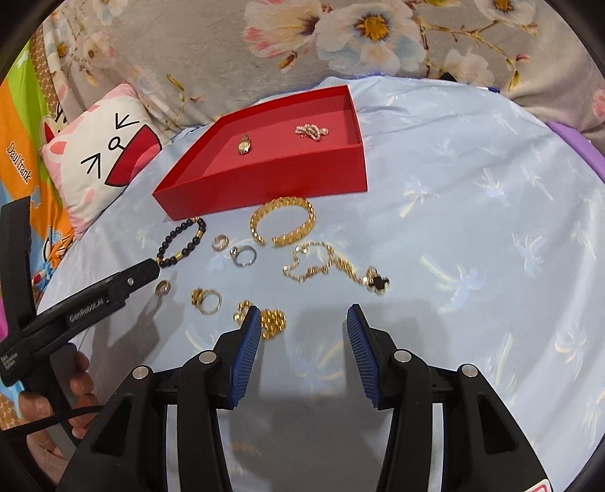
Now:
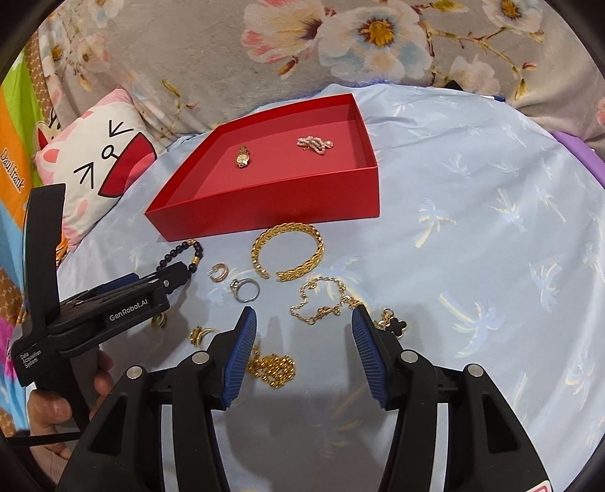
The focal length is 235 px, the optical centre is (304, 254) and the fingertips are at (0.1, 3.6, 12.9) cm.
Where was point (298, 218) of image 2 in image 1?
[293, 193]
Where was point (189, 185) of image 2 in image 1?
[193, 170]
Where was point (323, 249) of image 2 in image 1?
[314, 219]
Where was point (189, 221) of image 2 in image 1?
[193, 201]
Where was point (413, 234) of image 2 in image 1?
[397, 206]
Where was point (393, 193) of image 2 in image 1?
[381, 171]
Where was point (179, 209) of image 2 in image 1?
[184, 190]
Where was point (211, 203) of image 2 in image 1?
[214, 184]
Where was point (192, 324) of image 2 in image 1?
[193, 287]
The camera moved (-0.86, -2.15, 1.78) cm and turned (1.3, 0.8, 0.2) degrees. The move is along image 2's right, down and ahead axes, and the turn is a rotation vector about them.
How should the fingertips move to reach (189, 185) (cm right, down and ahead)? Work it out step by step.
Same point in image 1: (193, 170)
Lens distortion: too large to triangulate
Depth ~ 29.0 cm
Right of the camera ~ -16.1 cm
Down from the camera ~ -9.7 cm
From the fingertips = (right, down, depth) - fingertips = (-16.1, -9.7, 29.0) - (0.1, 3.6, 12.9) = (-16.2, -13.3, 16.1) cm
Between the fingers? no
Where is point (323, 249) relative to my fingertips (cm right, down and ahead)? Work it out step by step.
Same point in image 1: (314, 219)
Lens distortion: small
Corrected for the turn = (314, 219) rotated by (-1.3, -0.8, -0.2) degrees = (311, 224)
Shift in y = 224 - 249 = -25 px
Pixels from centre = 224 - 254 = -30 px
Depth = (focal length * move down - pixels from centre * move ahead) / shift = (235 * (-2.15) - (-30) * 1.78) / (-25) = (-505.25 - (-53.4)) / (-25) = -451.85 / (-25) = 18.1 cm
Right of the camera = (x - centre x) * depth / focal length = (323 - 304) * 18.1 / 235 = 1.5 cm
Down from the camera = (y - centre y) * depth / focal length = (249 - 254) * 18.1 / 235 = -0.4 cm
From the fingertips = (right, down, depth) - fingertips = (1.5, -0.4, 18.1) - (0.1, 3.6, 12.9) = (1.4, -4.0, 5.2) cm
Between the fingers? no
